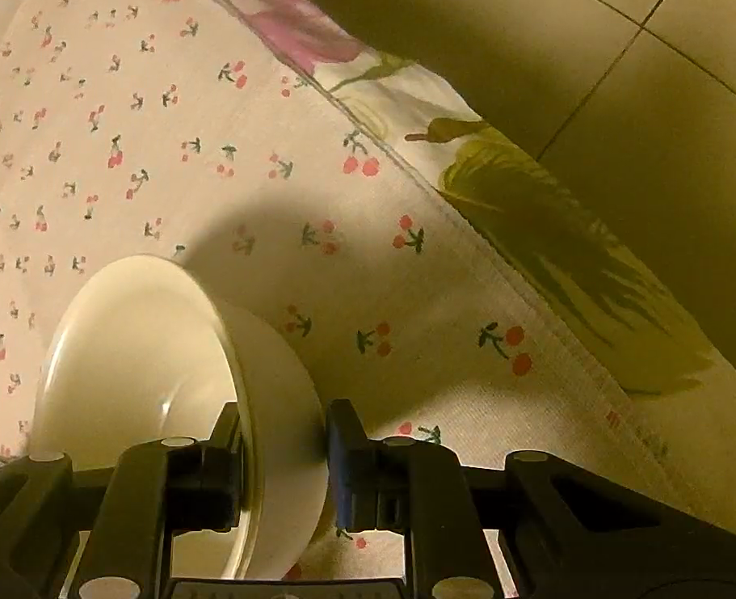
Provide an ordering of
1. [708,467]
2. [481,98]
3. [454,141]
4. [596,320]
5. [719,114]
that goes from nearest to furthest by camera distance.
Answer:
[708,467], [596,320], [454,141], [719,114], [481,98]

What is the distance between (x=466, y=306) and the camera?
0.168 metres

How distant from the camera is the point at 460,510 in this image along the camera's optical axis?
74 millimetres

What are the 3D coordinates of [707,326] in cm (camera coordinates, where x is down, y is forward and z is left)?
(2.3, 41.5, -26.5)

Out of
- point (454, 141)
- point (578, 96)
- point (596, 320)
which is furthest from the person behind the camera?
point (578, 96)

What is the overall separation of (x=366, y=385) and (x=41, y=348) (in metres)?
0.211

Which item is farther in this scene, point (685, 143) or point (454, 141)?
point (685, 143)

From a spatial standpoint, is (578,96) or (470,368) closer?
(470,368)

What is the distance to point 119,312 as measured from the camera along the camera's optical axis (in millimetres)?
172

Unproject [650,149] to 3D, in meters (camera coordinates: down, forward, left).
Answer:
(-0.119, 0.448, -0.236)

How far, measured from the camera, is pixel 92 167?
290 millimetres

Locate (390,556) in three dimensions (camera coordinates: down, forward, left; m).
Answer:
(0.077, 0.169, -0.008)

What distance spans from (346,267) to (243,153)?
0.222 ft

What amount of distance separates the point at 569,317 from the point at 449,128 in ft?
0.258

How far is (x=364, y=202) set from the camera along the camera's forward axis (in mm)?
190

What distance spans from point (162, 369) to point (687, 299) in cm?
39.8

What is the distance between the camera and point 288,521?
0.384 feet

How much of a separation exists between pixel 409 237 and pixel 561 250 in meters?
0.046

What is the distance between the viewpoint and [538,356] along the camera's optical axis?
0.155 m

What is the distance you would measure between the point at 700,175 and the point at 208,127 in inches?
15.15

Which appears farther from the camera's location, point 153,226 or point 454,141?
point 153,226

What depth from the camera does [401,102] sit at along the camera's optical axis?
19.9cm

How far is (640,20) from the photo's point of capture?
451mm
